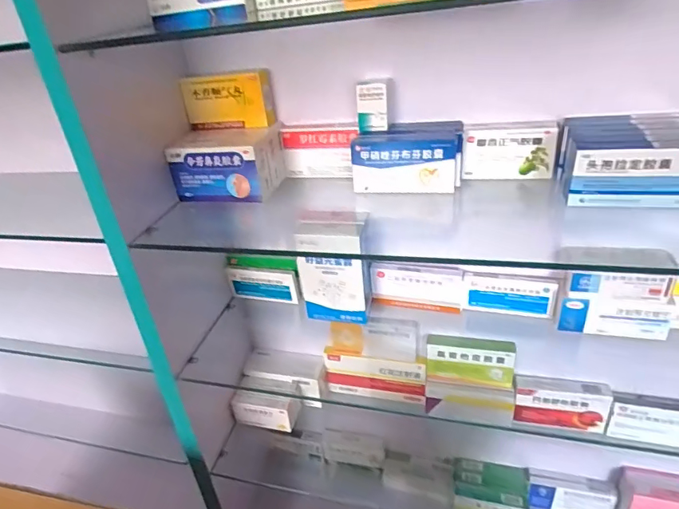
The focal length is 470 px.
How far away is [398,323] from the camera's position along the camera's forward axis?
2.691ft

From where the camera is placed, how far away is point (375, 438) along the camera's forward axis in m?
0.983

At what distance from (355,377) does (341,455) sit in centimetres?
25.5

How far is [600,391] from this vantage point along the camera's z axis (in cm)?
78.9

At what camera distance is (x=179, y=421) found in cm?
72.0

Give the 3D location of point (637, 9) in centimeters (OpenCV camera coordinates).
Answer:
(36.9, -30.5, 61.2)

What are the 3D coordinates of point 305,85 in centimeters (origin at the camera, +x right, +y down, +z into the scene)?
(-5.5, -26.6, 73.4)

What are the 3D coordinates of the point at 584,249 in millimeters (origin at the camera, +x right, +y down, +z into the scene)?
(338, -7, 677)

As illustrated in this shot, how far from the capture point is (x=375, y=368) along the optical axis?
0.875 meters

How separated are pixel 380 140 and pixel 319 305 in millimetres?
285

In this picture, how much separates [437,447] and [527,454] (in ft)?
0.558

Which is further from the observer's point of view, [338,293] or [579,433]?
[579,433]

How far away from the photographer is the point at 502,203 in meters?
0.657

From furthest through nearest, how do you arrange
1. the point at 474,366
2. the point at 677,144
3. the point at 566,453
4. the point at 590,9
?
the point at 566,453 → the point at 474,366 → the point at 590,9 → the point at 677,144

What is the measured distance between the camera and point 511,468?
0.952m

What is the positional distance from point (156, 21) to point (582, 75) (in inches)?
22.97

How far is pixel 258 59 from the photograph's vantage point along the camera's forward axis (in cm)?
70.1

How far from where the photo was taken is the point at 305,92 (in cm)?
73.7

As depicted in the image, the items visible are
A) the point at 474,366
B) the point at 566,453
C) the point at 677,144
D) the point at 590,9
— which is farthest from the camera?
the point at 566,453

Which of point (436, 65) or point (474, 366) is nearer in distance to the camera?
point (436, 65)

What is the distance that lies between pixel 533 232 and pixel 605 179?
0.529 feet

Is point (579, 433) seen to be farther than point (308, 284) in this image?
Yes

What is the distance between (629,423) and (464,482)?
1.044ft
